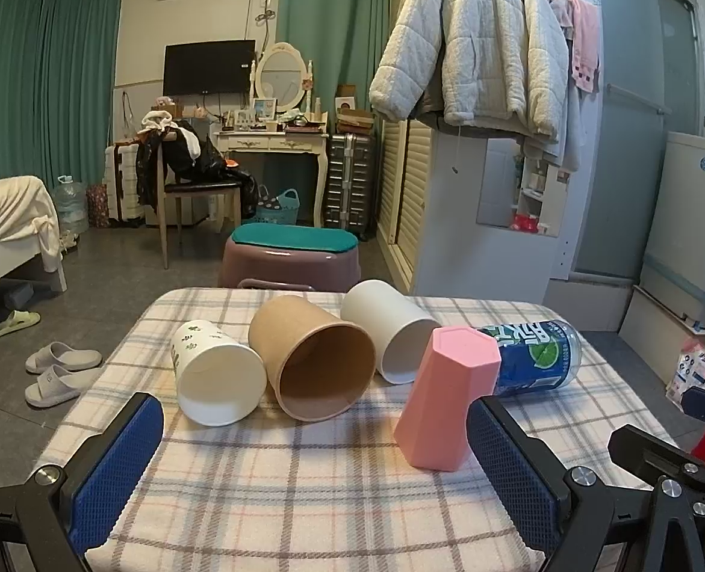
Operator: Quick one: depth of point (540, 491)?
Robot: Approximately 0.06 m
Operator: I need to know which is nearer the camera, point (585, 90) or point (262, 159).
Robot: Point (585, 90)
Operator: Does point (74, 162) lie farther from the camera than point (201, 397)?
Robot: Yep
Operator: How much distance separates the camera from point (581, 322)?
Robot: Approximately 1.56 m
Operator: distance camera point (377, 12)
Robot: Approximately 2.21 m
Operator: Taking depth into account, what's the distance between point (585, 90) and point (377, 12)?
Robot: Approximately 1.86 m
